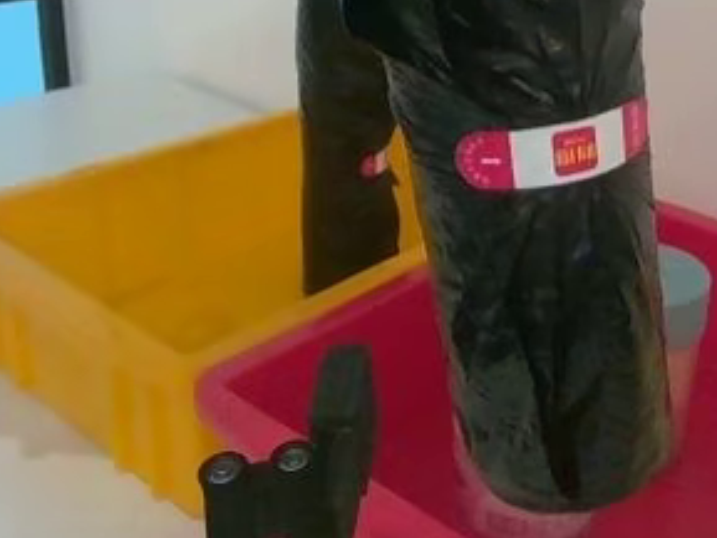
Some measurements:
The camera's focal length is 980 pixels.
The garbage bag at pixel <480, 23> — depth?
approx. 148 millimetres
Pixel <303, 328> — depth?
approx. 358 millimetres
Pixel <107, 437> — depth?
approx. 404 millimetres
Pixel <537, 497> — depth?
approx. 186 millimetres
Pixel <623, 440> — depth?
approx. 181 millimetres
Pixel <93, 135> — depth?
approx. 689 millimetres
